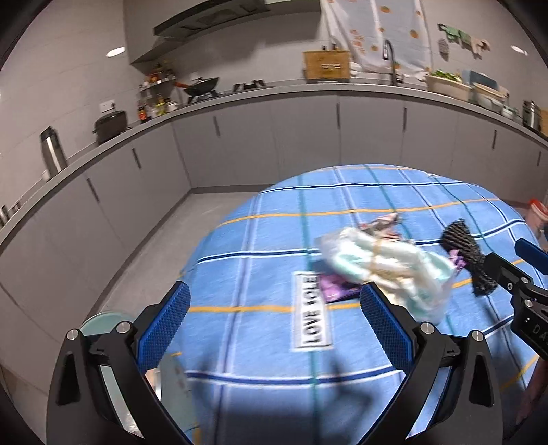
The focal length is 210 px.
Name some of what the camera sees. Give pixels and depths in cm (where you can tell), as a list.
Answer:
- purple wrapper [334,290]: 20.9 cm
- crumpled pale plastic bag [387,270]: 18.0 cm
- glass bowl [99,325]
- blue checked tablecloth [260,246]: 28.1 cm
- counter [342,92]: 102.6 cm
- pinkish wrapper [383,222]: 22.1 cm

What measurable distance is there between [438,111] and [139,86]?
8.381ft

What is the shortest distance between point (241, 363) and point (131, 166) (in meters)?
1.394

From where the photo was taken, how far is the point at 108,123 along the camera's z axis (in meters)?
1.011

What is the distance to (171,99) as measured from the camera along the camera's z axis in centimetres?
178.0

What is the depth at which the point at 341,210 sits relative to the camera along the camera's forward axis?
327 millimetres

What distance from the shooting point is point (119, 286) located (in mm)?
1037

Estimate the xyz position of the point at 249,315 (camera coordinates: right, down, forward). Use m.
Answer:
(-0.025, 0.092, 0.203)

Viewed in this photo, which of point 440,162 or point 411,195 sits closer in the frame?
point 411,195

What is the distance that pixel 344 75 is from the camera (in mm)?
1292

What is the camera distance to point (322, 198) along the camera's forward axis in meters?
0.358

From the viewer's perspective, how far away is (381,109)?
40.03 inches

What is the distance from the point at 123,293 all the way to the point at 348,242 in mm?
1334

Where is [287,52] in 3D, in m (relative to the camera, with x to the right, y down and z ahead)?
(0.112, -1.445, 1.331)

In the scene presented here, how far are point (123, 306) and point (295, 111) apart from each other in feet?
5.114

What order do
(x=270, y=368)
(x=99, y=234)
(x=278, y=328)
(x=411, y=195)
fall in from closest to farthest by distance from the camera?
1. (x=270, y=368)
2. (x=278, y=328)
3. (x=411, y=195)
4. (x=99, y=234)

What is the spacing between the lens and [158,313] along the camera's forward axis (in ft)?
0.243

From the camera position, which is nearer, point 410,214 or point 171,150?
point 410,214
